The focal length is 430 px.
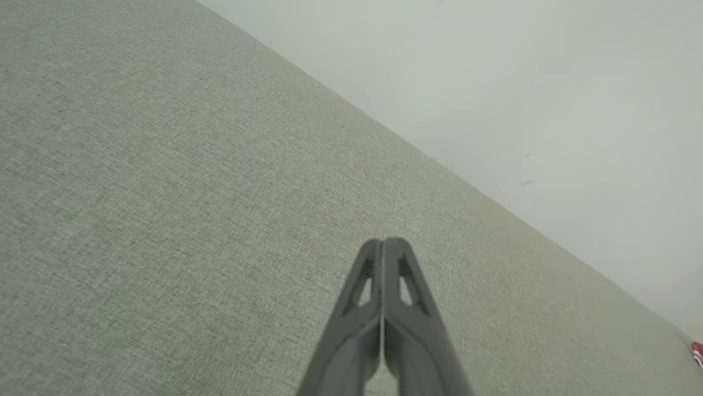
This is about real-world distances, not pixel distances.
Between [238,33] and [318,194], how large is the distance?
0.24m

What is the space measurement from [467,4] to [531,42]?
3.93 inches

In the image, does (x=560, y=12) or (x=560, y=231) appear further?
(x=560, y=231)

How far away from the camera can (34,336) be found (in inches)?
5.95

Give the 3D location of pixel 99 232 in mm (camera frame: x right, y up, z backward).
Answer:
(-111, -15, -190)

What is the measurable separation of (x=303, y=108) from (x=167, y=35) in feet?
0.39

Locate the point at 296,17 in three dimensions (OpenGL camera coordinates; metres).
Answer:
(-0.073, 0.242, -0.594)

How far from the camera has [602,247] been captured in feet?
2.27

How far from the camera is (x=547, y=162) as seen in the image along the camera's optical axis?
63.8cm

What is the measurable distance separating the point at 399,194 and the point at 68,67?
0.24m

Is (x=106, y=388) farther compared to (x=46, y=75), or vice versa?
(x=46, y=75)

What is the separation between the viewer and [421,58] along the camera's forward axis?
0.60 metres

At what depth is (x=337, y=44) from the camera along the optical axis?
60.2 cm

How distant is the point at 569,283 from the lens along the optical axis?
0.41 meters

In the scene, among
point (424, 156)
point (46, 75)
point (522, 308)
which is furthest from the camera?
point (424, 156)

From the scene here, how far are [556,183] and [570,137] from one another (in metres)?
0.08

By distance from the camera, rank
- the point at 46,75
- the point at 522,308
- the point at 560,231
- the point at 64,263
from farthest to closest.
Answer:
the point at 560,231
the point at 522,308
the point at 46,75
the point at 64,263

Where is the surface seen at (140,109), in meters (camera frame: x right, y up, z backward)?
(-0.124, 0.052, -0.261)

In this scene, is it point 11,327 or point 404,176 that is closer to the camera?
point 11,327

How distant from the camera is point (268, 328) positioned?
19.6cm

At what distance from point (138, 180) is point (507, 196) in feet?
1.90

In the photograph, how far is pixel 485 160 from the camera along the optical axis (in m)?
0.65

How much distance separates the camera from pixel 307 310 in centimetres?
21.4
